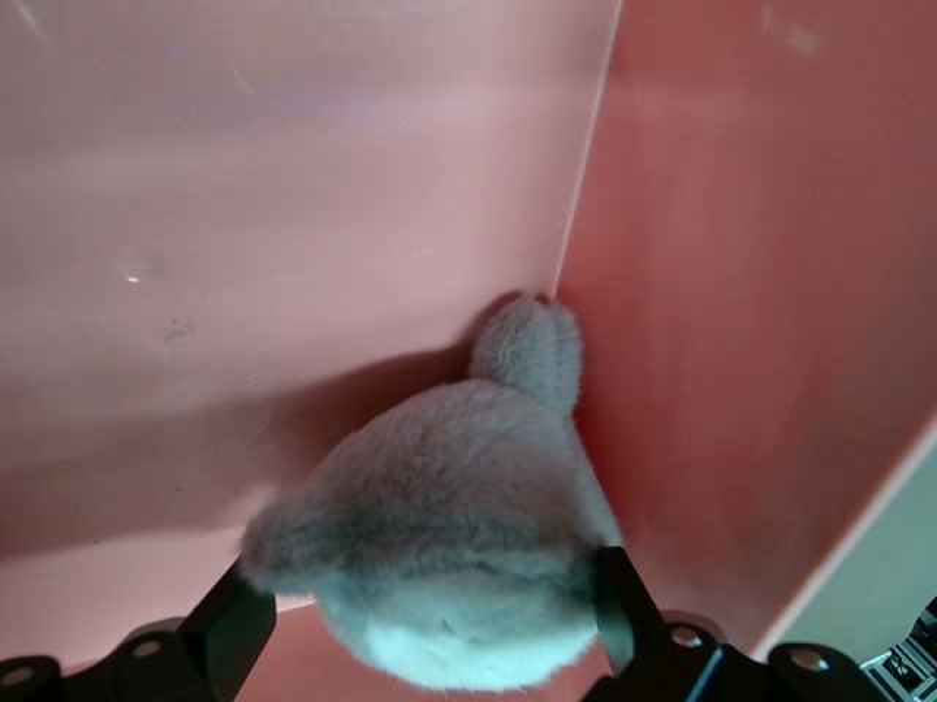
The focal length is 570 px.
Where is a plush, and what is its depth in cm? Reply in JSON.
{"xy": [444, 534], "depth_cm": 12.3}
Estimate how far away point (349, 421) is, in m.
0.17
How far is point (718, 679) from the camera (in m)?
0.10
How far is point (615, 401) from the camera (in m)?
0.15
